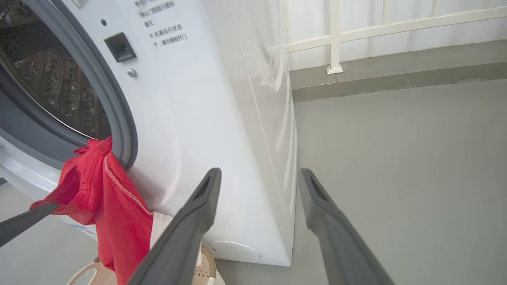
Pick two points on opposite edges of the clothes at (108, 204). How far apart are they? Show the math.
True span ~ 19.5 cm
Edge pixels: (63, 166), (150, 240)
Span in the image = sqrt((150 - 63)**2 + (240 - 166)**2) = 114 px
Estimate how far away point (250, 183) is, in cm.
23.5
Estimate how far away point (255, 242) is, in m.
0.350
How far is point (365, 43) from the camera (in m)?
0.992
